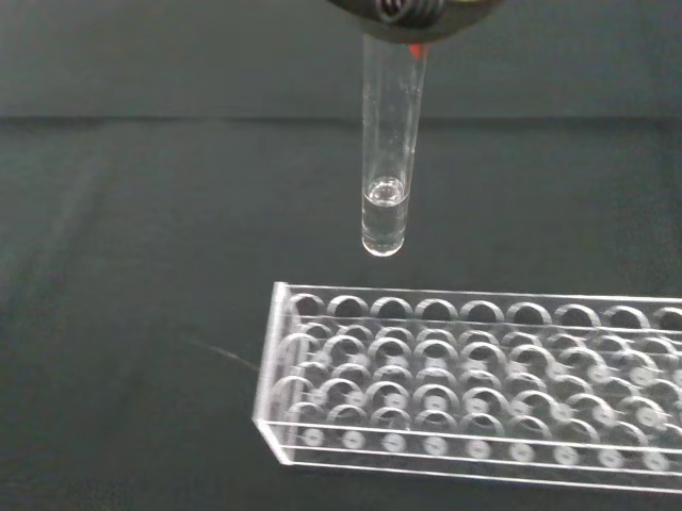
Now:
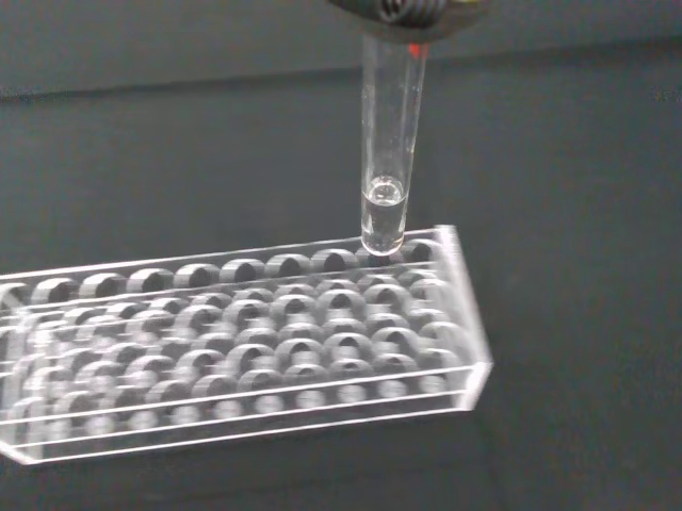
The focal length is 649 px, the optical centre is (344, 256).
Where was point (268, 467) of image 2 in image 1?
out of view
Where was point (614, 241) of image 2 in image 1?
out of view
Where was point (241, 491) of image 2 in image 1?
out of view
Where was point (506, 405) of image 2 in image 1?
out of view
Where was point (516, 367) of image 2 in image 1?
out of view
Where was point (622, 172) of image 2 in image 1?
out of view
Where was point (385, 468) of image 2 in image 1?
out of view
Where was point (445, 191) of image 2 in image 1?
out of view
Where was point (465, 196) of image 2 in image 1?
out of view
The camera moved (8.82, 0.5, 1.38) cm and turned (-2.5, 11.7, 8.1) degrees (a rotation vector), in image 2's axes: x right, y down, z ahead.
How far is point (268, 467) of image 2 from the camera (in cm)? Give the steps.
Same point in image 1: out of view, so can't triangulate
Depth by eye ~ 36.0 cm
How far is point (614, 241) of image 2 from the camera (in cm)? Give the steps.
Same point in image 1: out of view, so can't triangulate
Depth by eye ~ 43.6 cm
